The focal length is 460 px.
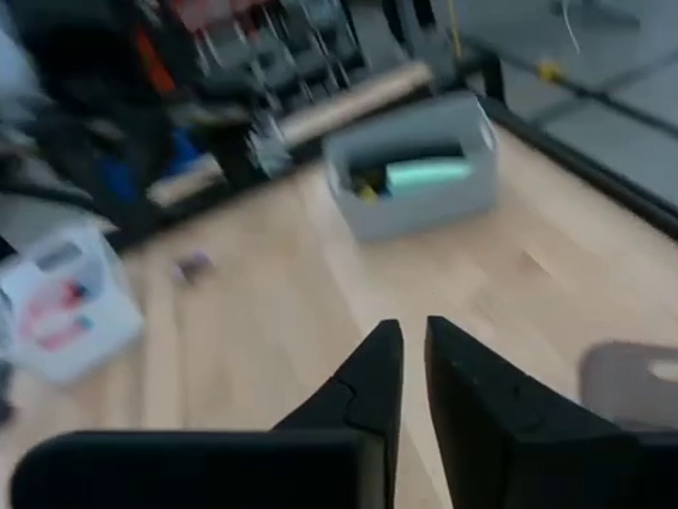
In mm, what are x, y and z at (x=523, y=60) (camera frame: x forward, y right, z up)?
(2588, 1074, 1130)

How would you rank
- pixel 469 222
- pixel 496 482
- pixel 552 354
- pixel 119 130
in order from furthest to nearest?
pixel 469 222
pixel 552 354
pixel 119 130
pixel 496 482

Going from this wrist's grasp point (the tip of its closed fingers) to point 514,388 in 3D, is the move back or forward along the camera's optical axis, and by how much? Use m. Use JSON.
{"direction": "back", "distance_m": 0.040}

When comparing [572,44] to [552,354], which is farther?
[572,44]

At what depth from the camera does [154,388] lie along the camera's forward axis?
1.646ft

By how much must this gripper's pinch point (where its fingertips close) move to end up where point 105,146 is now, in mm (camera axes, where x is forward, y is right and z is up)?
(174, -157, 84)

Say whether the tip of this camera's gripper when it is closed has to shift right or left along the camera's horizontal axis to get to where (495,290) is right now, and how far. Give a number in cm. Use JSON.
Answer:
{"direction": "right", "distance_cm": 13.6}

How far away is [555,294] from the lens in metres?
0.410

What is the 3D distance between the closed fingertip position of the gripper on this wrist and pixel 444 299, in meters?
0.357

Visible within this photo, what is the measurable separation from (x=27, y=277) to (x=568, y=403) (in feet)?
2.403

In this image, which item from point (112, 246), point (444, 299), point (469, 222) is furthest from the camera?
point (112, 246)

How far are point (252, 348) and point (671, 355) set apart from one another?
0.376 meters

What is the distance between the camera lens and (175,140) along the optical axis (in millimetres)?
296

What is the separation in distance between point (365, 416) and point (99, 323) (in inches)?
21.64

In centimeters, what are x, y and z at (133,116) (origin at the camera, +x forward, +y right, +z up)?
(28.3, -12.4, 8.3)

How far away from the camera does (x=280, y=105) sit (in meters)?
2.349

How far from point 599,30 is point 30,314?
3023 mm

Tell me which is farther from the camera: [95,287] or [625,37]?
[625,37]

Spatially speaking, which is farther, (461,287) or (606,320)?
(461,287)

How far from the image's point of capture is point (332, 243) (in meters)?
0.577

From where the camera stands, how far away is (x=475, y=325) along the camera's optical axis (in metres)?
0.417

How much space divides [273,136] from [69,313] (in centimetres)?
42.9

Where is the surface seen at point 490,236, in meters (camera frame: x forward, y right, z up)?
(0.492, 0.167, 0.019)

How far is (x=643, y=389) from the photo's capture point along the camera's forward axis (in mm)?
286

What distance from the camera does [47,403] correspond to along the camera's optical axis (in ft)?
1.777

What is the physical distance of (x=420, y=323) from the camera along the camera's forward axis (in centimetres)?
44.2

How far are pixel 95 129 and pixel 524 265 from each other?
1.254 feet
